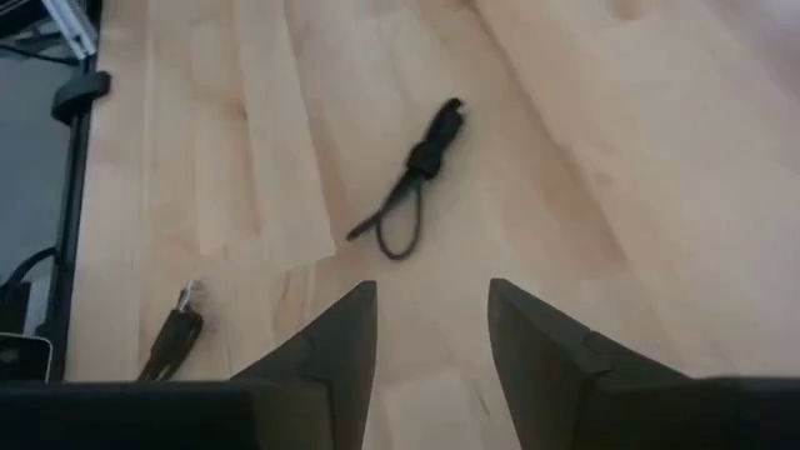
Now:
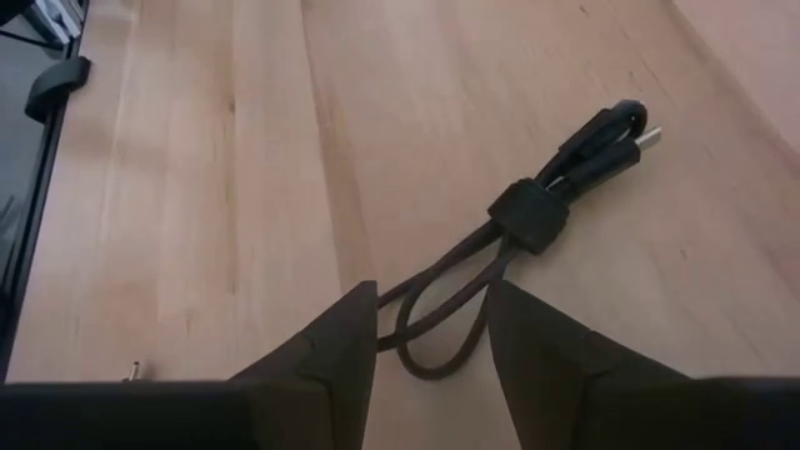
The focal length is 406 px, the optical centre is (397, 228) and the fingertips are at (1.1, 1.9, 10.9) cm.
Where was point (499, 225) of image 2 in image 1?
[412, 168]
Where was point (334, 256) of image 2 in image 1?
[324, 207]
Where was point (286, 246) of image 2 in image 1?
[292, 205]
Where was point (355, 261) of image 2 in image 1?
[340, 208]
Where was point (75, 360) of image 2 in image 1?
[134, 288]
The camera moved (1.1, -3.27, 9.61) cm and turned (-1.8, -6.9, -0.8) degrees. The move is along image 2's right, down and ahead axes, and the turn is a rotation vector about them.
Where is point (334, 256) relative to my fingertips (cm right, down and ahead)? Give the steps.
In image 1: (324, 207)
Lens distortion: small
With the camera's turn undone = (324, 207) rotated by (1.8, 6.9, 0.8) degrees = (374, 194)
Disparity in y = 194 - 256 = -62 px
Pixels from centre = 194 - 228 = -34 px
Depth = (focal length × move down - pixels from centre × move ahead) / disparity = (406 × (-3.27) - (-34) × 9.61) / (-62) = (-1327.62 - (-326.74)) / (-62) = -1000.88 / (-62) = 16.1 cm
Right of the camera = (x - centre x) × depth / focal length = (334 - 397) × 16.1 / 406 = -2.5 cm
Down from the camera = (y - centre y) × depth / focal length = (256 - 228) × 16.1 / 406 = 1.1 cm
Offset = (right, down, depth) - fingertips = (-2.5, 1.1, 16.1) - (1.1, 1.9, 10.9) = (-3.6, -0.8, 5.2) cm
Between the fingers? no
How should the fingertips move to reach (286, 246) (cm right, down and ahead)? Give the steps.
In image 1: (292, 205)
Lens distortion: small
With the camera's turn undone = (292, 205) rotated by (1.8, 6.9, 0.8) degrees = (343, 192)
Disparity in x = 343 - 286 = 57 px
Pixels from centre = 343 - 397 = -54 px
Depth = (focal length × move right - pixels from centre × move ahead) / disparity = (406 × 1.1 - (-54) × 9.61) / 57 = (446.6 - (-518.94)) / 57 = 965.54 / 57 = 16.9 cm
Right of the camera = (x - centre x) × depth / focal length = (286 - 397) × 16.9 / 406 = -4.6 cm
Down from the camera = (y - centre y) × depth / focal length = (246 - 228) × 16.9 / 406 = 0.7 cm
Offset = (right, down, depth) - fingertips = (-4.6, 0.7, 16.9) - (1.1, 1.9, 10.9) = (-5.7, -1.2, 6.0) cm
Between the fingers? no
